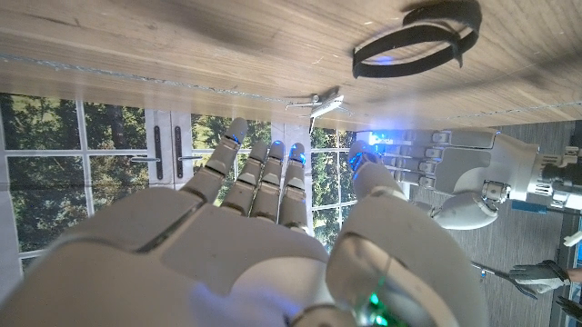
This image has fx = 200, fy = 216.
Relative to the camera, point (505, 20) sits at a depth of 139 mm.
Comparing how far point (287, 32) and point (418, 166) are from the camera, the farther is point (418, 166).
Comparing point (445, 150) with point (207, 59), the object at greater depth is point (445, 150).
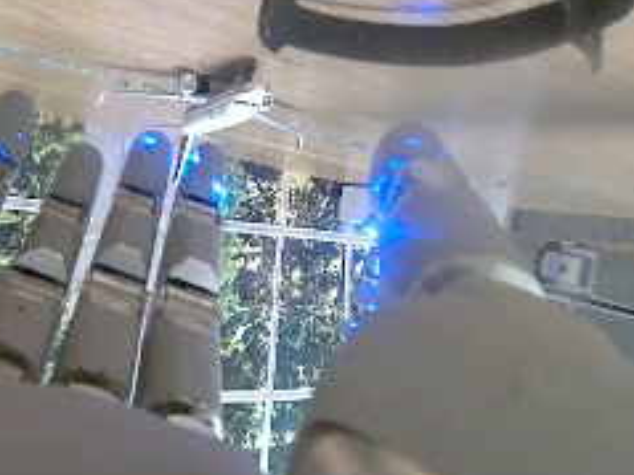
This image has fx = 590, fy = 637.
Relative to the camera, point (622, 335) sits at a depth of 286 mm.
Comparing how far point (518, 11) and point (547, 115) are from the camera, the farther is point (547, 115).
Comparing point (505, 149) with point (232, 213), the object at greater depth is point (232, 213).
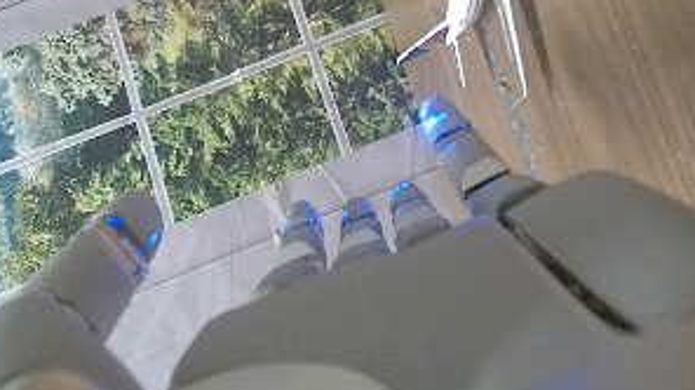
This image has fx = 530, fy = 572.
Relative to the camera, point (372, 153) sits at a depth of 548 mm.
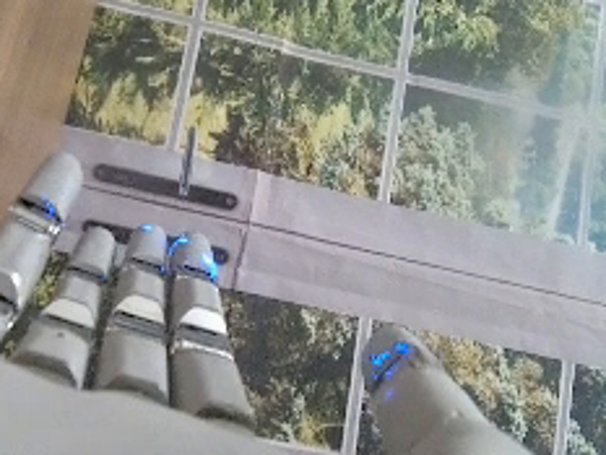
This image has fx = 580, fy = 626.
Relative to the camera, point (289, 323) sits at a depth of 496 mm.
